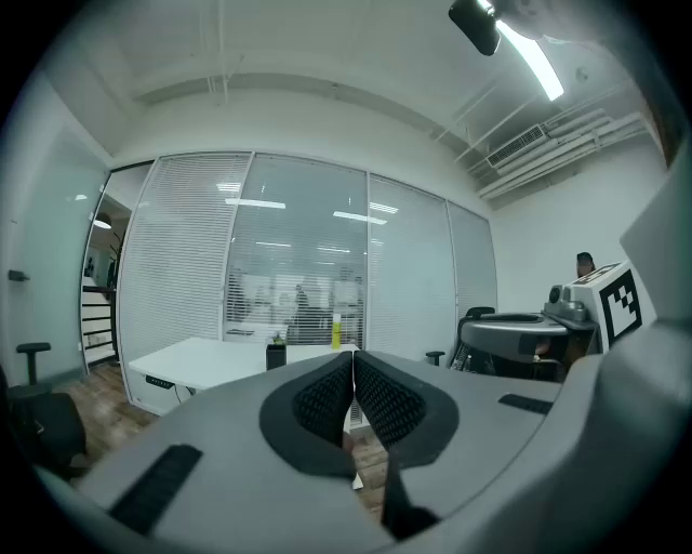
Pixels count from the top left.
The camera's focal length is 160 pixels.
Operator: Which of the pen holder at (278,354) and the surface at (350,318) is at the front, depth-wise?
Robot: the pen holder at (278,354)
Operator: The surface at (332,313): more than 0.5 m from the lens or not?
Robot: yes
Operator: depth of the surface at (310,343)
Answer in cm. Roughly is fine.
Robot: 112 cm
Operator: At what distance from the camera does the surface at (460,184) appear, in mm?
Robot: 1927 mm
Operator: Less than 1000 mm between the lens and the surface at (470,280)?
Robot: no
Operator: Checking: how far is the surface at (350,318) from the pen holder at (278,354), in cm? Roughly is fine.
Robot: 69 cm
